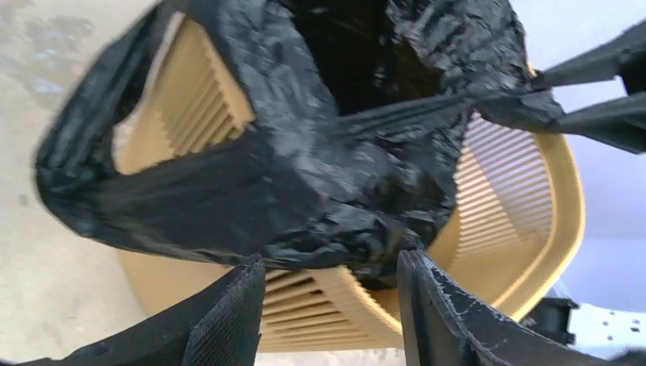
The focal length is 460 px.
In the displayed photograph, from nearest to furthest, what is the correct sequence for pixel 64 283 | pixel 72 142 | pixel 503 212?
pixel 72 142
pixel 503 212
pixel 64 283

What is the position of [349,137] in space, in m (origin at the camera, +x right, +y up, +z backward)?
(0.011, 0.018, -0.186)

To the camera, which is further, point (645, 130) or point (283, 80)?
point (645, 130)

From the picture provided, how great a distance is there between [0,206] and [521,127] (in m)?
0.390

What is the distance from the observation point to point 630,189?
67.8 cm

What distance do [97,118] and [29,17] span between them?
0.289 m

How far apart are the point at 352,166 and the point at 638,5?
2.077 ft

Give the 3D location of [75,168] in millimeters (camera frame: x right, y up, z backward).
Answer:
(-117, 7, -228)

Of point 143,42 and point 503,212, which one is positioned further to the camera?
point 503,212

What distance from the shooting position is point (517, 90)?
0.824 feet

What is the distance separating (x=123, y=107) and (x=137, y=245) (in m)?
0.087

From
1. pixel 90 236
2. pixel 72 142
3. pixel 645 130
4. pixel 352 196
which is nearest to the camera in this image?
pixel 352 196

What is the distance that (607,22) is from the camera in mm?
620

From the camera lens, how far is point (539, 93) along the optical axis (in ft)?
0.820

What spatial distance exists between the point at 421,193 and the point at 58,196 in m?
0.165

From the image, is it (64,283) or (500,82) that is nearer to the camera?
(500,82)

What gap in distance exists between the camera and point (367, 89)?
354mm

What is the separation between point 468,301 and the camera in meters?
0.101

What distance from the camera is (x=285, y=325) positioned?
26.2 centimetres

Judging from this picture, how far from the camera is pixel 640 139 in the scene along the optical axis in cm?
25.2

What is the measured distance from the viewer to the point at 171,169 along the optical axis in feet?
0.633

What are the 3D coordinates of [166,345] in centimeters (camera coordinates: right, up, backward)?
(-2.6, -2.7, -7.9)

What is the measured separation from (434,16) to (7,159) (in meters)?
0.357
